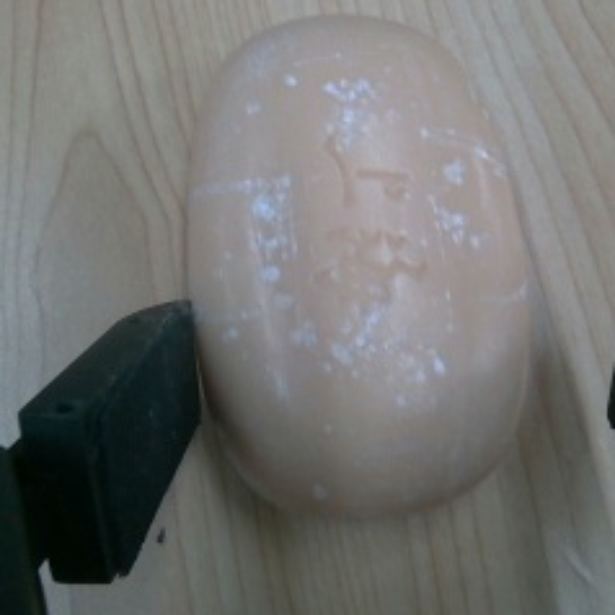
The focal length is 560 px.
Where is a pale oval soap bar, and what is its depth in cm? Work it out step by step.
Location: (355, 251)
Edge pixels: (188, 278), (523, 252)
Apparent size = √((523 − 188)² + (278 − 252)²) = 336 px
Actual size ≈ 5.4 cm
Depth = focal length × actual size ÷ apparent size = 560 × 5.4 ÷ 336 = 9.0 cm
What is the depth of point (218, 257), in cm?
8.5
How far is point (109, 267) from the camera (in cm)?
11.0
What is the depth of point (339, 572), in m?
0.101
